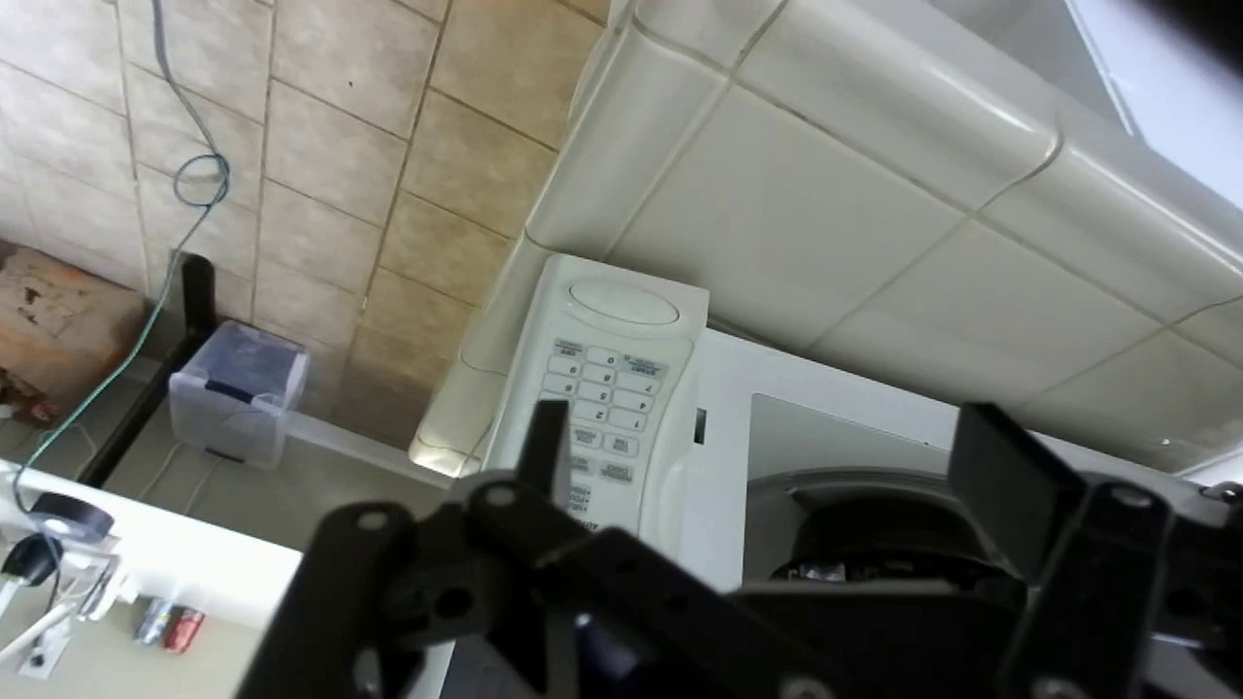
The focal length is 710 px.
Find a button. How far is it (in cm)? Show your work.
Location: (622, 301)
Edges: (570, 286), (679, 317)
Span in pixels = √((679 - 570)² + (317 - 286)²) = 113 px
True span ≈ 6.5 cm
Depth = focal length × true span / span in pixels = 710 × 6.5 / 113 = 40.8 cm
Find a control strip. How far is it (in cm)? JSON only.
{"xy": [600, 404], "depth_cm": 36.9}
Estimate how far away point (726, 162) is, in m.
0.382
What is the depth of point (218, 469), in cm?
246.8
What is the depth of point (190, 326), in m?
2.231
